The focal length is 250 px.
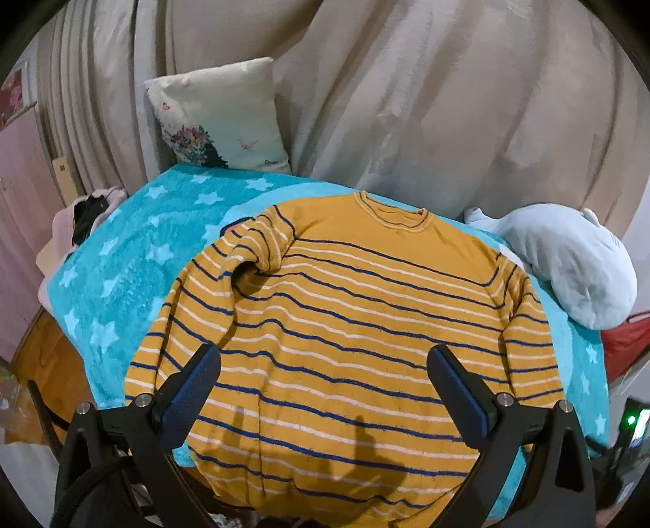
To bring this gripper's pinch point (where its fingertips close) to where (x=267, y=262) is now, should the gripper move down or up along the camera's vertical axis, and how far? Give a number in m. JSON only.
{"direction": "up", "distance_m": 0.048}

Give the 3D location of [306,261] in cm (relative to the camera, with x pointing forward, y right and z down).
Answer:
(34.1, -2.4, -1.6)

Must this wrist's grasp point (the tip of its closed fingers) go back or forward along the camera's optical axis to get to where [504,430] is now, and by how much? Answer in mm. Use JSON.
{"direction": "back", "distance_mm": 82}

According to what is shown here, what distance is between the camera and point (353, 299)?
1.019 ft

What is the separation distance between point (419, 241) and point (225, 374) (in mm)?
352

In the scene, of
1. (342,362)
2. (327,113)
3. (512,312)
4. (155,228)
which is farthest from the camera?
(327,113)

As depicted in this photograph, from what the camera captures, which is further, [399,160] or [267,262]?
[399,160]

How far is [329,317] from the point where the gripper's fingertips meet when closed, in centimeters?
15.8

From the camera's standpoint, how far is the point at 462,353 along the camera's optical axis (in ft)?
0.874

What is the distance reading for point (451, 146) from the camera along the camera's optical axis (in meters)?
0.399

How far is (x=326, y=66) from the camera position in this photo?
13.52 inches

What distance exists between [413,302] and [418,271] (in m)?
0.062

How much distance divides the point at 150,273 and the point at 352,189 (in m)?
0.421

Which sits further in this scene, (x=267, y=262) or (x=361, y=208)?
(x=361, y=208)

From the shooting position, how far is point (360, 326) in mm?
286

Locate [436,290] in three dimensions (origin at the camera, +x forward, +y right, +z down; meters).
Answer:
(0.333, 0.161, 0.024)

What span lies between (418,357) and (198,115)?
56.0 cm

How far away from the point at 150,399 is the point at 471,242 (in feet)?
1.581

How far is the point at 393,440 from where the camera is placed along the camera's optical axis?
191mm

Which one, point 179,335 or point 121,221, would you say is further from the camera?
point 121,221

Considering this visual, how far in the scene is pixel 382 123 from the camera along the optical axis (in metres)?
0.422

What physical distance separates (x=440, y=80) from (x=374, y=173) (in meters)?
0.256

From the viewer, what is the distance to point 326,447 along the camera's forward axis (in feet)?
0.603

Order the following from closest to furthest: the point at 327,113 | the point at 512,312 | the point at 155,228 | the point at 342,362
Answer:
the point at 342,362 < the point at 512,312 < the point at 155,228 < the point at 327,113

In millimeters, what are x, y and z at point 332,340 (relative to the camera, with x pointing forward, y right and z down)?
(267, 10, 73)

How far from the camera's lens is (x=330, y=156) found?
51.1cm

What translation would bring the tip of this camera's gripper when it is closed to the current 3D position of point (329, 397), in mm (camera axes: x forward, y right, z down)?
(87, 5, 83)
